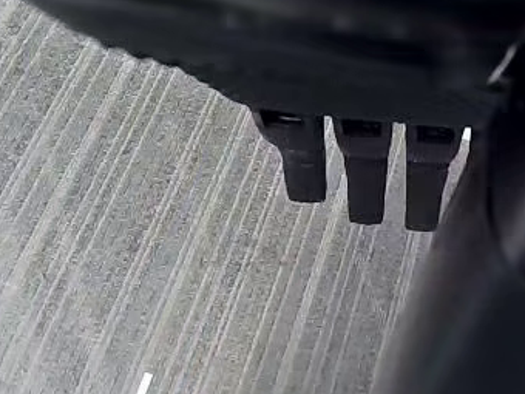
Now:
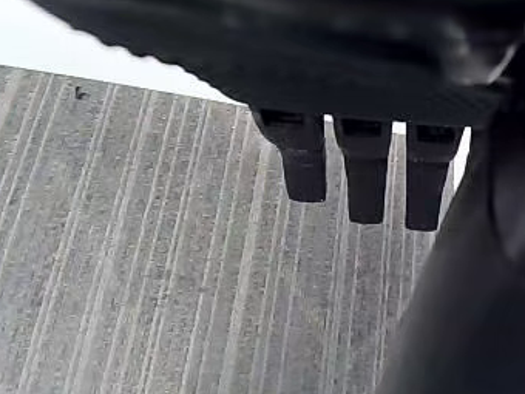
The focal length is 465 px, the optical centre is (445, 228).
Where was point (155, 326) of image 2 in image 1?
[235, 289]
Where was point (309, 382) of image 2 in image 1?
[365, 368]
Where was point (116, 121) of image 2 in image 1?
hidden
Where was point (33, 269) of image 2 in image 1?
[135, 217]
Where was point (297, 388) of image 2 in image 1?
[353, 372]
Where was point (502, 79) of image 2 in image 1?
on the gripper
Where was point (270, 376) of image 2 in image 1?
[331, 355]
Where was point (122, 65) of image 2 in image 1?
hidden
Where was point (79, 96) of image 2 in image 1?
hidden
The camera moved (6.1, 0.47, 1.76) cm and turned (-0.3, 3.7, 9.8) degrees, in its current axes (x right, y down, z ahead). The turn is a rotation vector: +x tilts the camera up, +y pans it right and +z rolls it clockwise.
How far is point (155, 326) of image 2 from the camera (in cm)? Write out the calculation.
Same point in image 1: (235, 289)
Lens distortion: small
With the camera's turn undone = (235, 289) rotated by (0.3, -3.7, -9.8) degrees = (212, 327)
Parallax in x = 212 - 155 = 57 px
Pixels from centre = 212 - 445 = -233 px
Depth = (focal length * move right - pixels from centre * move ahead) / parallax = (465 * 6.1 - (-233) * 1.76) / 57 = (2836.5 - (-410.08)) / 57 = 3246.58 / 57 = 57.0 cm
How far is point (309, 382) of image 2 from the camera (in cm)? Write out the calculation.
Same point in image 1: (365, 368)
Lens distortion: small
With the camera's turn undone = (365, 368) rotated by (0.3, -3.7, -9.8) degrees = (359, 381)
Parallax in x = 359 - 309 = 50 px
Pixels from centre = 359 - 445 = -86 px
Depth = (focal length * move right - pixels from centre * move ahead) / parallax = (465 * 6.1 - (-86) * 1.76) / 50 = (2836.5 - (-151.36)) / 50 = 2987.86 / 50 = 59.8 cm
